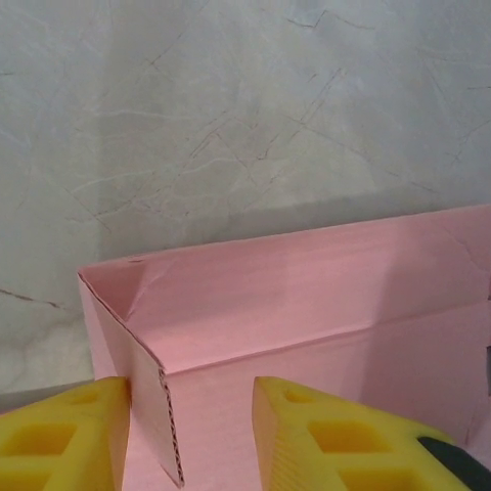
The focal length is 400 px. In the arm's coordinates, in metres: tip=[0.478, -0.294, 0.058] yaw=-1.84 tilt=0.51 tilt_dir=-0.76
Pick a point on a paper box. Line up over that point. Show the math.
Paper box: at (392, 314)
Spot straight below the gripper: (163, 360)
Gap right in the image ≈ 0.081 m
Gap up in the image ≈ 0.010 m
Image right, in the arm's axes = (cos(yaw), sin(yaw)) = (cos(-1.84), sin(-1.84)) = (-0.266, -0.964)
Image up, in the arm's axes = (-sin(yaw), cos(yaw)) = (0.964, -0.266)
Move = gap right * image right + gap up * image up = 0.081 * (-0.266, -0.964) + 0.010 * (0.964, -0.266) = (-0.012, -0.081) m
New position = tip + move = (0.478, -0.294) + (-0.012, -0.081) = (0.466, -0.375) m
Length of the move = sqrt((-0.012)^2 + (-0.081)^2) = 0.082 m
Lined up before the move (within 0.02 m)? 0.082 >= 0.02, so no
